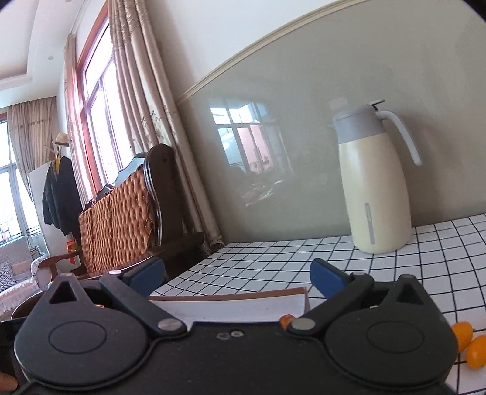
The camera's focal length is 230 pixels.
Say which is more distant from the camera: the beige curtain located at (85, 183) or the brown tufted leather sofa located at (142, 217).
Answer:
The beige curtain.
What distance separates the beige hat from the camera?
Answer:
178.6 cm.
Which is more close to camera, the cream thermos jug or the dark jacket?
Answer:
The cream thermos jug.
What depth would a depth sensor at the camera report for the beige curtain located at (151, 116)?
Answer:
79.0 cm.
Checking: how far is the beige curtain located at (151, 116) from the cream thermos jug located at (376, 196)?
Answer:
80.3 cm.
